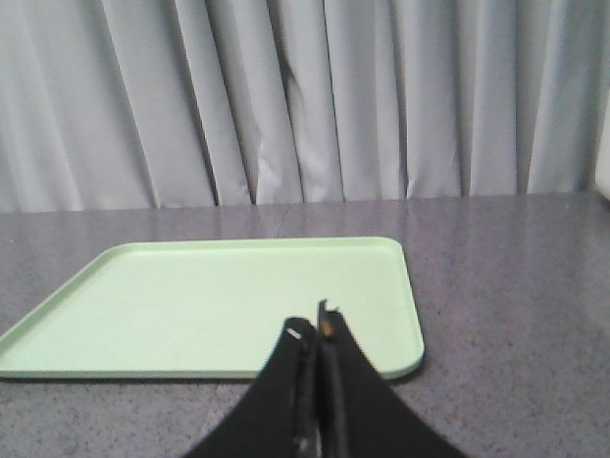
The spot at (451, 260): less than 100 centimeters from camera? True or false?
True.
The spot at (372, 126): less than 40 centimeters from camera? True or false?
False.
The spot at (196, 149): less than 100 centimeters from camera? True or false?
True.
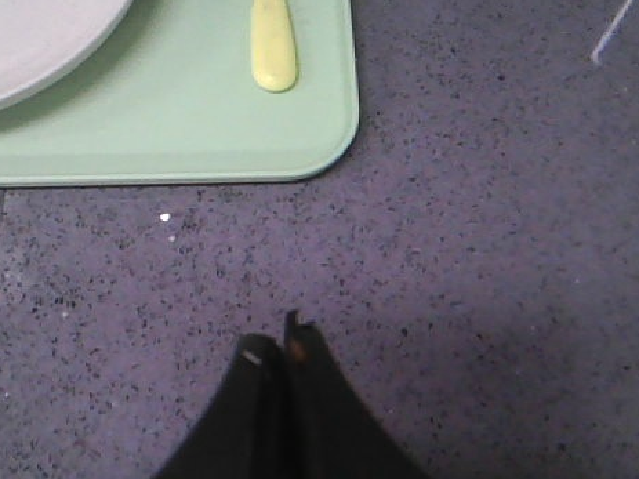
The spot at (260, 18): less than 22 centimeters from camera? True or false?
False.
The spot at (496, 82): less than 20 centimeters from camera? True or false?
False.
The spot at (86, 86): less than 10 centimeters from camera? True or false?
False.
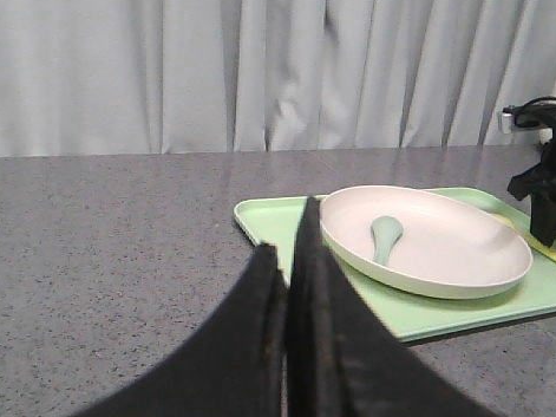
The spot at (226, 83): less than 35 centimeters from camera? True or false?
False.
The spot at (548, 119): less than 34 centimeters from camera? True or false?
False.
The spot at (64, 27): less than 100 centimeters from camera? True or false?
True.
